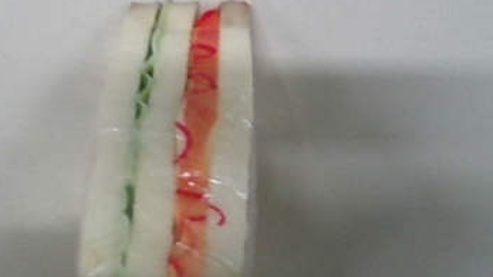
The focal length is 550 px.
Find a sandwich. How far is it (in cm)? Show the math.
Pixel: (171, 220)
Edge pixels: (82, 220), (252, 230)
Size in the image = sqrt((252 - 82)^2 + (230 - 220)^2) = 170 px
Real size: about 4.9 cm
Depth = focal length * real size / size in the image = 550 * 4.9 / 170 = 15.9 cm
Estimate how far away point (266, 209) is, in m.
0.23
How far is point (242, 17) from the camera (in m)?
0.21
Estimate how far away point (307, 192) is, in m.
0.23
